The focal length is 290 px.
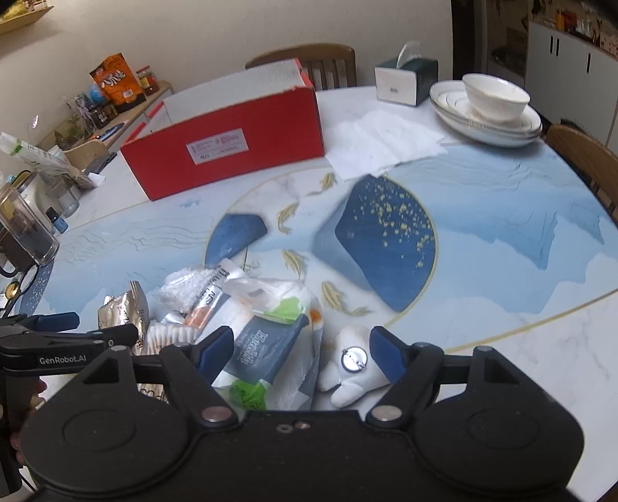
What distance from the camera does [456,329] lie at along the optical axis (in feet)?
0.68

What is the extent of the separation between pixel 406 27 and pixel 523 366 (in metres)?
1.30

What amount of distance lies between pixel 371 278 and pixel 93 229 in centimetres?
46.7

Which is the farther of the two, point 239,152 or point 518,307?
point 239,152

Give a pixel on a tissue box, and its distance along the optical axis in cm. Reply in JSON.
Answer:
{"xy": [406, 81], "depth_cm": 42.2}

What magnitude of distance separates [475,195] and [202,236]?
33.0 centimetres

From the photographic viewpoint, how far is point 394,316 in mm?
225

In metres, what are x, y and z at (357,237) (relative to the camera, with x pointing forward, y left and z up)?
(0.284, -0.054, 0.026)

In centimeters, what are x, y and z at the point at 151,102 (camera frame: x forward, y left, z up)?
(87.0, 58.6, 62.2)

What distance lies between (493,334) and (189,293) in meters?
0.27

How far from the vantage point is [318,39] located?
0.92 m

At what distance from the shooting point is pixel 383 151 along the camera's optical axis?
1.201ft

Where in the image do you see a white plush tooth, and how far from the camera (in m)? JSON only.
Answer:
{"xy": [355, 367], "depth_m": 0.182}

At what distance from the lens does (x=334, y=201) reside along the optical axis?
0.32 meters

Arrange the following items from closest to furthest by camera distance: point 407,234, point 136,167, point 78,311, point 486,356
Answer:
point 486,356
point 407,234
point 78,311
point 136,167

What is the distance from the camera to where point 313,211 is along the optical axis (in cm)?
32.0

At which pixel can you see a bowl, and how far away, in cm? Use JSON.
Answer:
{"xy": [491, 108], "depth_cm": 30.8}

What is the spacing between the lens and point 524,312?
7.74 inches

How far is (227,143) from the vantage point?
351 mm

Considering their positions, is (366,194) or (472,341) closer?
(472,341)
